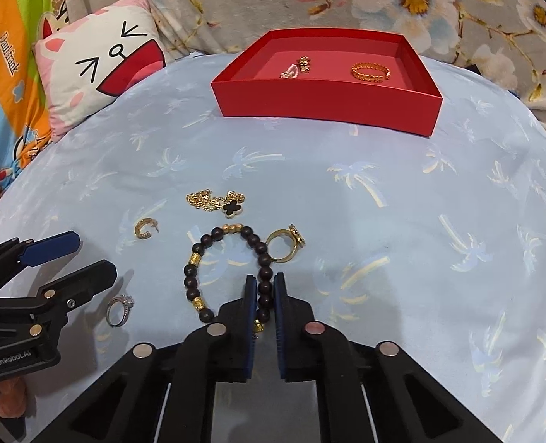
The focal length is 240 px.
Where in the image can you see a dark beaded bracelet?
(225, 270)

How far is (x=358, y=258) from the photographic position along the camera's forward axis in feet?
0.437

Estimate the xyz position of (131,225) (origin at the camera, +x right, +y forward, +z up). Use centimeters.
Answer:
(-11.3, 16.9, -0.3)

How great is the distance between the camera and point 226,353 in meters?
0.070

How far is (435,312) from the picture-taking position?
104mm

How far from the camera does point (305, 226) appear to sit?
152 mm

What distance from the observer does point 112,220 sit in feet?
0.574

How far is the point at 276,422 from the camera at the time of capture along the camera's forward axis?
0.082 metres

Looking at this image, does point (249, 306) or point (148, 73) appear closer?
point (249, 306)

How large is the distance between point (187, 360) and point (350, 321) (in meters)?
0.083

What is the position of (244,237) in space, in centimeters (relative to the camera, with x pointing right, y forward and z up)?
(-1.8, 14.9, -1.0)

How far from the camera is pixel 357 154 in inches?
7.58

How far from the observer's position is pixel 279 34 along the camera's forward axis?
339mm

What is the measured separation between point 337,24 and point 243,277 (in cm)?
52.4

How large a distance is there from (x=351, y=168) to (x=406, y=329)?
12.7 centimetres

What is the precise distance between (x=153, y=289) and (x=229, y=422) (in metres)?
0.092

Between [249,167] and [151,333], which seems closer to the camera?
[151,333]

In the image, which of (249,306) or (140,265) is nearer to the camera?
(249,306)

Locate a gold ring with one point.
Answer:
(283,246)
